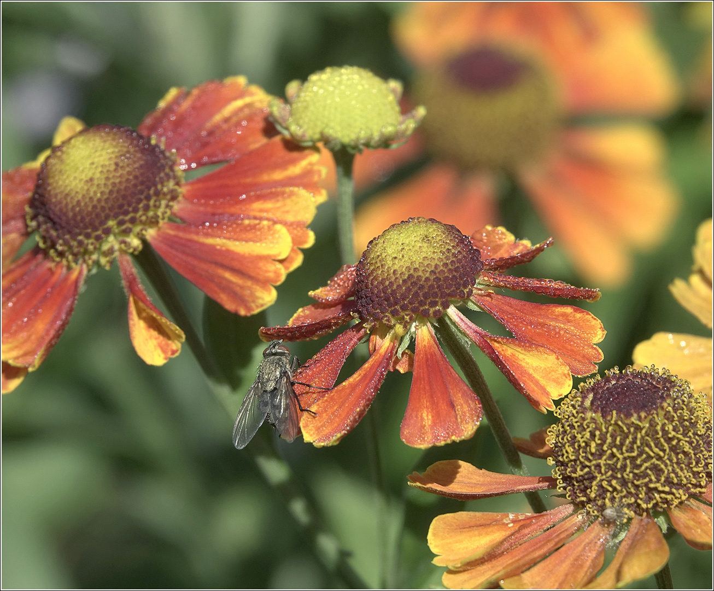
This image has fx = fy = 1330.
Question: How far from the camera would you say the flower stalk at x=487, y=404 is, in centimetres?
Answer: That's 14.8 centimetres.

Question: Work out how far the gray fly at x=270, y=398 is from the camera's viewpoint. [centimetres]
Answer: Close to 15.6 centimetres.

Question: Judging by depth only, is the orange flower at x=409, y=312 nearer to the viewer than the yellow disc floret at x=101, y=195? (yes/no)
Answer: yes

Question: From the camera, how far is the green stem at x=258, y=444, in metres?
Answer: I'd say 0.173 metres.

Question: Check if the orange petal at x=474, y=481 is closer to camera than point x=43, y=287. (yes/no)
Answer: yes

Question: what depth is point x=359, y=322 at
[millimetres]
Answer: Maybe 156 millimetres.

